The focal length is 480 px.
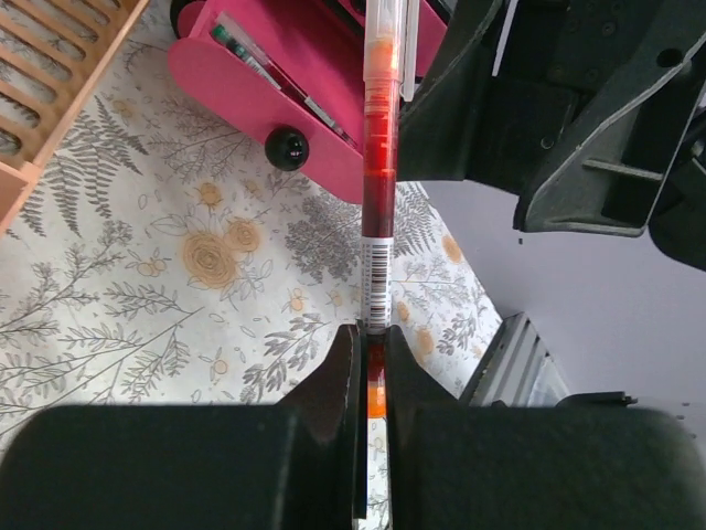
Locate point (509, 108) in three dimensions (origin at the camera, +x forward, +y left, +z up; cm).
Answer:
(21.6, -7.3, 7.2)

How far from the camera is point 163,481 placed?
0.032 m

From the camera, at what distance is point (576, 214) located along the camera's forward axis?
165 millimetres

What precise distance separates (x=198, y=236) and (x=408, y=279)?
9.69 inches

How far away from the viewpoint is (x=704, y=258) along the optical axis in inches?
10.06

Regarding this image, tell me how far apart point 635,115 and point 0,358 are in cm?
29.7

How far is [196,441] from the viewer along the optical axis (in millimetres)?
33

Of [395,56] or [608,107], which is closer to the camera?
[395,56]

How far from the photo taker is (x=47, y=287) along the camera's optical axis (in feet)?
0.848

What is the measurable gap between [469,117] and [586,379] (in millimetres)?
630

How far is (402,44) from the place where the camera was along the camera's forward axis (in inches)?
5.08

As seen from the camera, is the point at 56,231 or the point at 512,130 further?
the point at 56,231

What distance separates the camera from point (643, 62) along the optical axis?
0.509ft

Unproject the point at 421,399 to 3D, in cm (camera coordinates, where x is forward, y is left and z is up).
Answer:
(8.4, -1.3, -2.4)

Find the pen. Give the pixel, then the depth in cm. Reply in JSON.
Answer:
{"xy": [380, 188], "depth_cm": 13.3}

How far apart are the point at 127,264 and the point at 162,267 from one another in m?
0.022

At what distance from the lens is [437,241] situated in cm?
60.2

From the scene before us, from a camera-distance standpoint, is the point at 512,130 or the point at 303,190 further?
the point at 303,190
